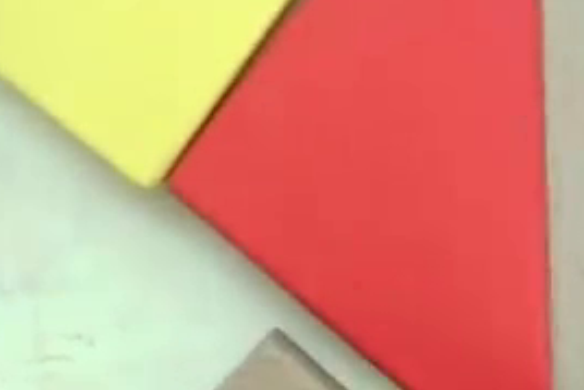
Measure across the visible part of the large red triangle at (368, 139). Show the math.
Actual span ≈ 4.4 cm
Edges: (193, 144), (544, 135)
Span in the image = √((544 - 193)² + (144 - 135)²) = 351 px
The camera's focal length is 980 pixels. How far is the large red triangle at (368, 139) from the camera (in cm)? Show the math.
Depth = focal length × actual span / span in the image = 980 × 4.4 / 351 = 12.3 cm
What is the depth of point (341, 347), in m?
0.138
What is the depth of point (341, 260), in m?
0.129
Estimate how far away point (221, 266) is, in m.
0.141
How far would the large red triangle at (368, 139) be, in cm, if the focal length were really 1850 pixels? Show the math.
Depth = focal length × actual span / span in the image = 1850 × 4.4 / 351 = 23.2 cm
